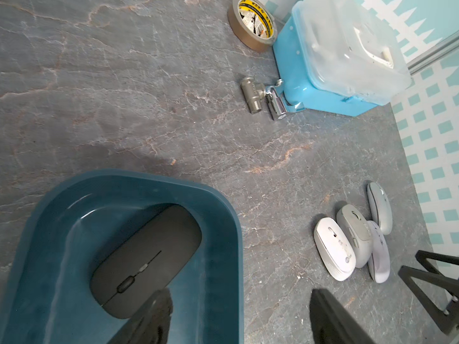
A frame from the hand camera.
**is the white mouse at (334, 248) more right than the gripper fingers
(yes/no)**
Yes.

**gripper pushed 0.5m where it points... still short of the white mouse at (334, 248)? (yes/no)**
No.

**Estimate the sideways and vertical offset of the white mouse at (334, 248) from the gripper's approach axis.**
Right: 0.157m and down: 0.156m.

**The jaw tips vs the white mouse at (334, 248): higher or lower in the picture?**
Lower.

